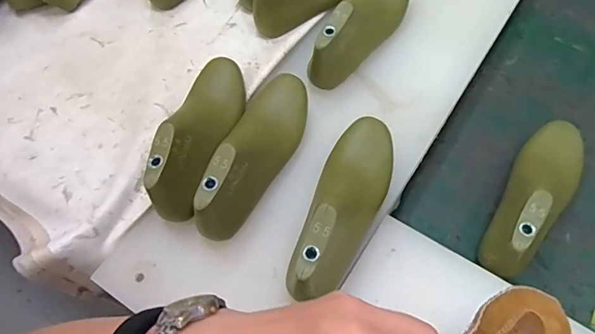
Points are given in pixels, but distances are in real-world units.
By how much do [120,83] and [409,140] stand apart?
16.02 inches

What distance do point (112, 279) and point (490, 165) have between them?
0.494 metres

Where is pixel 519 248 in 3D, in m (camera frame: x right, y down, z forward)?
(0.232, 0.085, 0.474)

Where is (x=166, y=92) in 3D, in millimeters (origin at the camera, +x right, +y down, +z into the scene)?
(-181, -102, 626)

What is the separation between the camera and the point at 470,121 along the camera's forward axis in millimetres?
642

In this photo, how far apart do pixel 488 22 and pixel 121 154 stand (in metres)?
0.548

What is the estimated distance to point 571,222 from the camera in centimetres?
56.2

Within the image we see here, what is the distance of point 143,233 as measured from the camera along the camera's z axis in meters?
0.526

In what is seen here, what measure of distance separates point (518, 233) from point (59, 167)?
0.550 metres

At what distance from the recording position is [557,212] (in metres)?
0.547

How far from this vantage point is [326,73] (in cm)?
59.4

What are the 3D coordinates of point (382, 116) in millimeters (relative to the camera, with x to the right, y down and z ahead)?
(113, -68, 606)

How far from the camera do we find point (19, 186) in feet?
1.897

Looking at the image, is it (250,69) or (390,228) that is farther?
(250,69)

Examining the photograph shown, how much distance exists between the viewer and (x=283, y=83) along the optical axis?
0.588 metres

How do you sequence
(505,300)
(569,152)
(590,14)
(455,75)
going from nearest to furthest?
(505,300) < (569,152) < (455,75) < (590,14)

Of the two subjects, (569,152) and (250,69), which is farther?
(250,69)

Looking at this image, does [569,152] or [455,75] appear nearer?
[569,152]

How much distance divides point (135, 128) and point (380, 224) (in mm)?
341

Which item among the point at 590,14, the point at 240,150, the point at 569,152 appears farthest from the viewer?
the point at 590,14

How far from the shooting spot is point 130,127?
0.603 metres

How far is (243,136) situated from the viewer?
1.697 feet

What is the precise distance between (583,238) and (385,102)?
294 millimetres
